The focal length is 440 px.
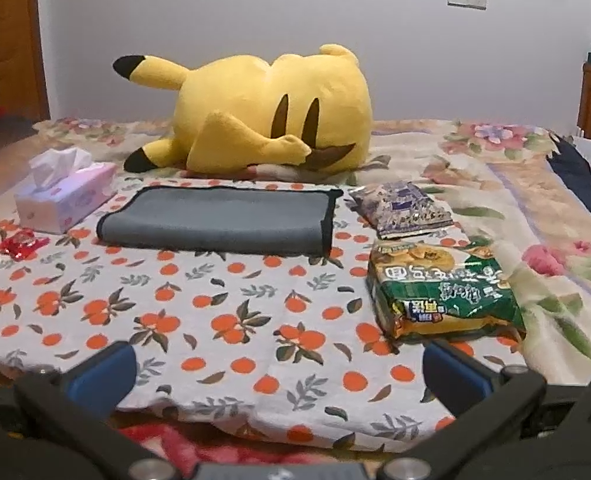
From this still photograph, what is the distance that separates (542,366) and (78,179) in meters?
0.625

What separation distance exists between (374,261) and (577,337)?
233 millimetres

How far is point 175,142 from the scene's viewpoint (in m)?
0.854

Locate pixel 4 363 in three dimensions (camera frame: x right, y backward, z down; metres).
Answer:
(-0.264, -0.320, 0.113)

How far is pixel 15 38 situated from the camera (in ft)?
4.980

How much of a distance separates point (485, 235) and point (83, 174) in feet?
1.942

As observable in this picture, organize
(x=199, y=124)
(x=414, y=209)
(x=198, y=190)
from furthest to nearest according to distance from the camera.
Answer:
1. (x=199, y=124)
2. (x=198, y=190)
3. (x=414, y=209)

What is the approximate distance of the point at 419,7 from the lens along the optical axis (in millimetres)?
1527

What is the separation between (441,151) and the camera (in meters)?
0.924

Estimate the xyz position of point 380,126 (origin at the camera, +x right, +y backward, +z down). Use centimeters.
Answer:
(20.9, -102.8, -27.8)

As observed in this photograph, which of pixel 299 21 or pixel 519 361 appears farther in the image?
pixel 299 21

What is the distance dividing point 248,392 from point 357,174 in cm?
56.1

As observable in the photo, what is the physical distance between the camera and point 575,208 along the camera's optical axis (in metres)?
0.680

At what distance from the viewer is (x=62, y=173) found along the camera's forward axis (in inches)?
22.11

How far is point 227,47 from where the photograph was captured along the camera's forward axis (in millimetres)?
1696

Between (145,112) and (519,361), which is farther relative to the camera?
(145,112)

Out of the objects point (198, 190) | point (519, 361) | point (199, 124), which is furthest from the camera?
point (199, 124)

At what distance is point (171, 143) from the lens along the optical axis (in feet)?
2.790

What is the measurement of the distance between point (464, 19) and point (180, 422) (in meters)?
1.777

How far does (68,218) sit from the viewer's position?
54.9 centimetres

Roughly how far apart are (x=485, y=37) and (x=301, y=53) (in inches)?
30.61

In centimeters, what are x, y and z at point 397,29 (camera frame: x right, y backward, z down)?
(41.5, -158.3, -85.1)

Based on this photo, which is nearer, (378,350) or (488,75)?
(378,350)
